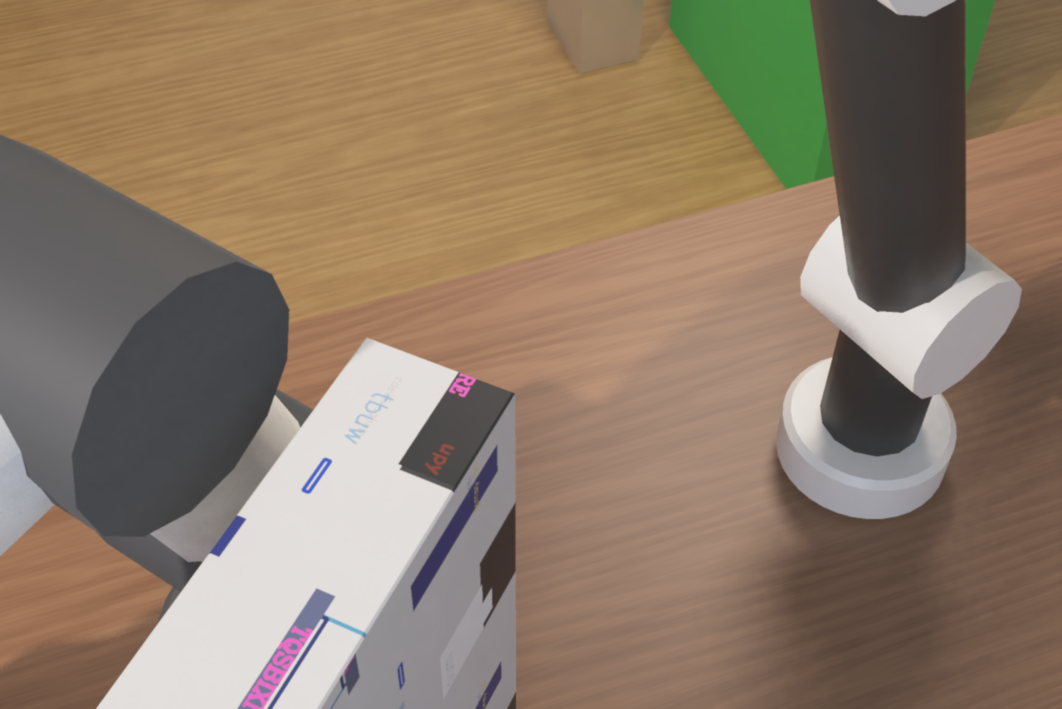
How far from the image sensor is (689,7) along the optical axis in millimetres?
2022

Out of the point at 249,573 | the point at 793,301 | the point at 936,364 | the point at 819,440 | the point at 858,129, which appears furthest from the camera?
the point at 793,301

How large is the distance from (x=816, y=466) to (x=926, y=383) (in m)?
0.096

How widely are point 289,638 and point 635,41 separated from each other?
172.8cm

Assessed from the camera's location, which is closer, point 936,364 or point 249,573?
point 249,573

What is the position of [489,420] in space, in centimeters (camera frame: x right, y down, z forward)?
(-1.3, 2.1, 45.5)

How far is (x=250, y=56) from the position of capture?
6.785 ft

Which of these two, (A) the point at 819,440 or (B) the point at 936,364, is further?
(A) the point at 819,440

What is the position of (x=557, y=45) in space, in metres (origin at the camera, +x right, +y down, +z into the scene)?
(0.040, -0.454, 2.089)

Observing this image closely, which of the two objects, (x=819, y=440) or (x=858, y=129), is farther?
(x=819, y=440)

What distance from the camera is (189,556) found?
579 mm

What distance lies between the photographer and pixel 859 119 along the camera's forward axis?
557mm

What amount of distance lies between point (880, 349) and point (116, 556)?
1.372 feet

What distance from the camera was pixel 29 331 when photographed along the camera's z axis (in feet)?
1.367

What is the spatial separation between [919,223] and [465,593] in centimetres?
26.6

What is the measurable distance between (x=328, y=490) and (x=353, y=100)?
1.630m

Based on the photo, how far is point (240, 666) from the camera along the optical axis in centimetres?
39.8

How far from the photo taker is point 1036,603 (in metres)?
0.757

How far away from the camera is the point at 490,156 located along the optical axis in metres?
1.931

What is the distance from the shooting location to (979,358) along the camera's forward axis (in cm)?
72.2

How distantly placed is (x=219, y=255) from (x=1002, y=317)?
0.424m

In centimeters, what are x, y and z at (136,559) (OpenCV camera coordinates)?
(-17.3, 9.0, 62.3)

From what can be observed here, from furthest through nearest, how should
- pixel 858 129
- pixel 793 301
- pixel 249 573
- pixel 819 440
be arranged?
1. pixel 793 301
2. pixel 819 440
3. pixel 858 129
4. pixel 249 573
